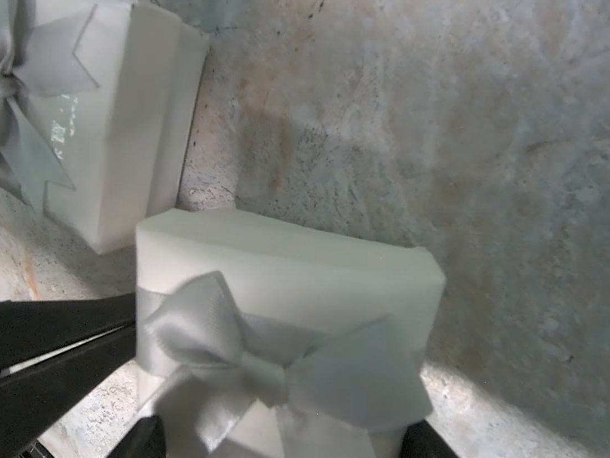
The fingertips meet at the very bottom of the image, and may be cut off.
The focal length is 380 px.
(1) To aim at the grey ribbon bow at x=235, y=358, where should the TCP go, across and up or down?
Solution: Left: 0.9 cm, up: 2.0 cm.
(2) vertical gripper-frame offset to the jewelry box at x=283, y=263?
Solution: Up: 4.0 cm.
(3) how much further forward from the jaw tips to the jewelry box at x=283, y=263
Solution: 1.4 cm.
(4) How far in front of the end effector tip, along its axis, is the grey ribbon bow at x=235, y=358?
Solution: 0.5 cm.
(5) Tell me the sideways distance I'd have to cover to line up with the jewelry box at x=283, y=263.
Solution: Right: 0.2 cm.
